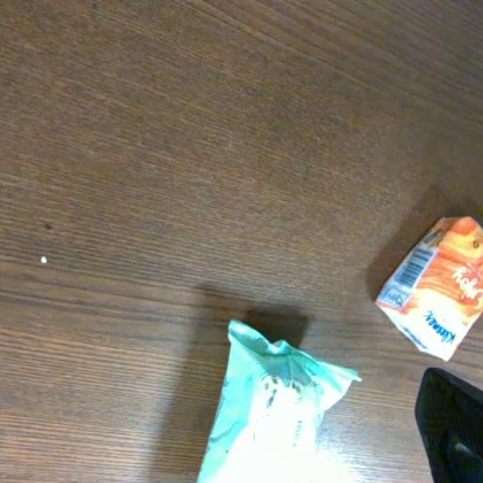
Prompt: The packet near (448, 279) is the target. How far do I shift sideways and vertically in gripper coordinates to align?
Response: Right 14.5 cm, down 6.1 cm.

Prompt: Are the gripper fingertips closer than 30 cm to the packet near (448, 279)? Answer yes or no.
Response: Yes.

